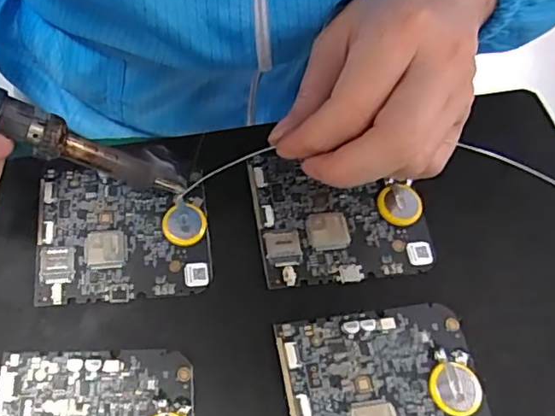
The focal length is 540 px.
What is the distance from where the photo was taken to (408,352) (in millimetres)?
244

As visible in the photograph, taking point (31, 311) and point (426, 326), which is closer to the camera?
point (31, 311)

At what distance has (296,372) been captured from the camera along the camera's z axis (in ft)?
0.76

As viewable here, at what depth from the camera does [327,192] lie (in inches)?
10.49

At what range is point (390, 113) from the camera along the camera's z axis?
20.9 centimetres

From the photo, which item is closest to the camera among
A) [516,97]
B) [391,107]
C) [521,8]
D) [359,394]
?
[391,107]

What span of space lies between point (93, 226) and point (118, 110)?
0.16 metres

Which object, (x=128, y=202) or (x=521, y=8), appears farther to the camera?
(x=521, y=8)

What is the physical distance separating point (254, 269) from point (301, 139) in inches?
2.48

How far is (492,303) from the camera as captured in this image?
263 mm

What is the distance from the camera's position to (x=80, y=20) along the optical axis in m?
0.31

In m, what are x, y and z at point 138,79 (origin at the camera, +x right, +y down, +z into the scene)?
(-0.094, -0.087, 0.348)

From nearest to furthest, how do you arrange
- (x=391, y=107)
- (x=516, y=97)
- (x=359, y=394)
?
(x=391, y=107), (x=359, y=394), (x=516, y=97)

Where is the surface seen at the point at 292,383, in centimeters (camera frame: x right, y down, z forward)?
(0.4, 7.0, 23.0)

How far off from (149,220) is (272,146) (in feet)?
0.22

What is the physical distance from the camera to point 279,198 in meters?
0.26

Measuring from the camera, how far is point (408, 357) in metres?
0.24

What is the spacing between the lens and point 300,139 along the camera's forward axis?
0.23 meters

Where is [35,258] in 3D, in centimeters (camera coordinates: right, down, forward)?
(-11.0, 2.3, 23.3)

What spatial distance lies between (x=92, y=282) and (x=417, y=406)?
143 millimetres

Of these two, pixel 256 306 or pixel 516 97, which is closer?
pixel 256 306

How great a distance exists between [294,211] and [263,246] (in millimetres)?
23

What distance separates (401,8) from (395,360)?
0.14m
